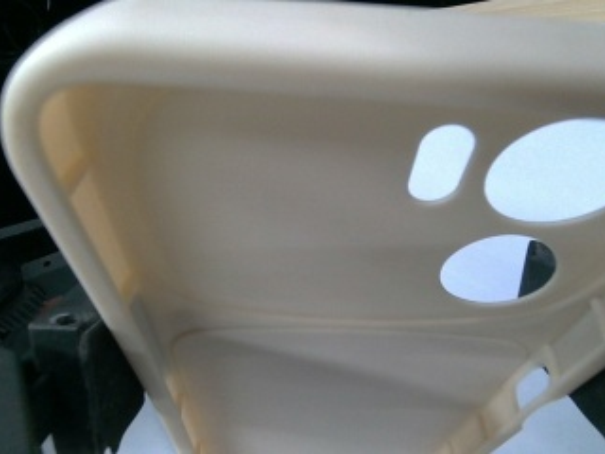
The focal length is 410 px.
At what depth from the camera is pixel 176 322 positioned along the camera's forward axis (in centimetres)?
8.1

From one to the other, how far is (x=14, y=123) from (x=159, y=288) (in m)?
0.04

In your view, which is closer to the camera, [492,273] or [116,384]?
[116,384]

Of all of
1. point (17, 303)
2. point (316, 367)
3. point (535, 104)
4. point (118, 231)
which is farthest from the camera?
point (17, 303)

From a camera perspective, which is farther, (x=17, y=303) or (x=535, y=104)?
(x=17, y=303)

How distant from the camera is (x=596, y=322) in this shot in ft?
0.23

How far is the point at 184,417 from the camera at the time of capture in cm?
10.1

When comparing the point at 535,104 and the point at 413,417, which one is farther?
the point at 413,417

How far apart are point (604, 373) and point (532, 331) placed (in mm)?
14

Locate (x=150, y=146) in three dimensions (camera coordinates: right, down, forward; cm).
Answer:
(-2.1, -1.1, 5.6)

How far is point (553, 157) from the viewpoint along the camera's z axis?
227 millimetres

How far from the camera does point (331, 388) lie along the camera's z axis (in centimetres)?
9.4

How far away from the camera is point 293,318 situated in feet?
0.26

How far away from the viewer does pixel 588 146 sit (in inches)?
8.59

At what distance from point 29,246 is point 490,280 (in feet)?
0.74

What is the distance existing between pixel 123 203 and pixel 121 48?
25 mm

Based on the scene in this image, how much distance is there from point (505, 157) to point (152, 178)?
0.787 ft

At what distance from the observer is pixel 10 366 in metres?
0.06

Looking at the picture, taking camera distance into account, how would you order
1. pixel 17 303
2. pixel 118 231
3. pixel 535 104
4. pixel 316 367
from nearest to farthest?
pixel 535 104 < pixel 118 231 < pixel 316 367 < pixel 17 303

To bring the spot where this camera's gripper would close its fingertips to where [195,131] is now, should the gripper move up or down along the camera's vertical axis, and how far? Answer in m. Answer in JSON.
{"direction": "up", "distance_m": 0.019}

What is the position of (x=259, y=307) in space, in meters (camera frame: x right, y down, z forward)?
(-0.008, 0.015, 0.077)

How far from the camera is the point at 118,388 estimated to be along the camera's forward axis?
0.07 m

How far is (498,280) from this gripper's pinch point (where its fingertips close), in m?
0.13

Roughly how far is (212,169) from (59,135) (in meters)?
0.02

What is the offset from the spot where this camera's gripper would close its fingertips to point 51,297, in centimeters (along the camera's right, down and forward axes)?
(-12.5, 2.6, 7.6)

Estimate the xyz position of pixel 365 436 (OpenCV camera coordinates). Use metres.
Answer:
(0.019, 0.061, 0.120)

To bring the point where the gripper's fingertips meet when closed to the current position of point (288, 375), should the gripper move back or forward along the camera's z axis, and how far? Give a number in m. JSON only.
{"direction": "back", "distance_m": 0.021}
